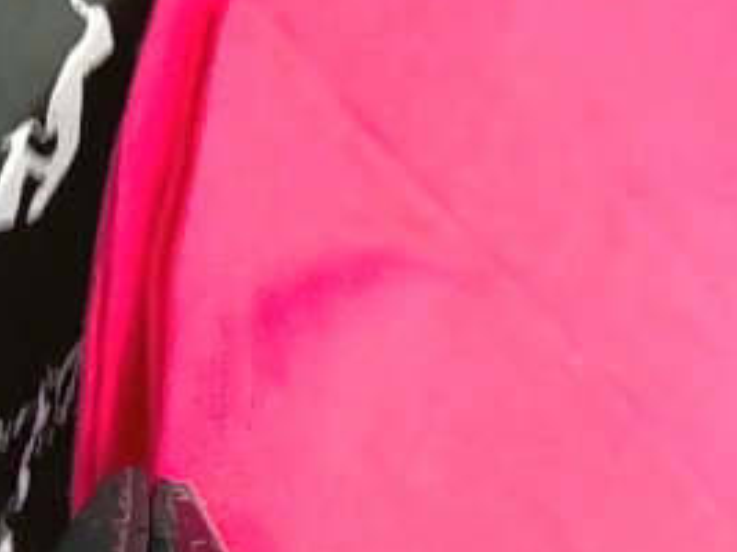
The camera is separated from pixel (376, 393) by 25.9 cm.
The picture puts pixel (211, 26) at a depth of 23.1 cm.
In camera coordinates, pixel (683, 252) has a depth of 37.3 cm.
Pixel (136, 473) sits 14.2 cm from the camera.
